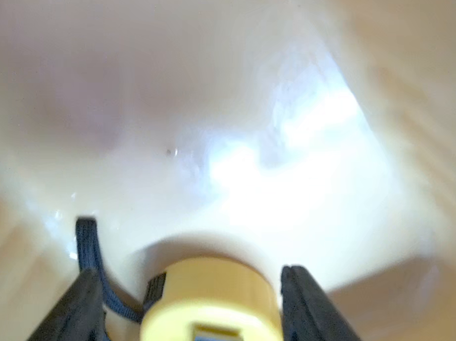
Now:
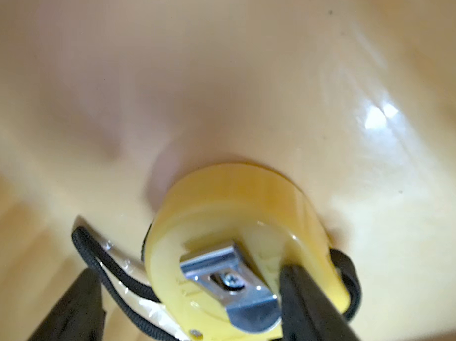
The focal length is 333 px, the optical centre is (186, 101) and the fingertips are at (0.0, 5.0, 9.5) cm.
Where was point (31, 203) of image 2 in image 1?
[5, 197]
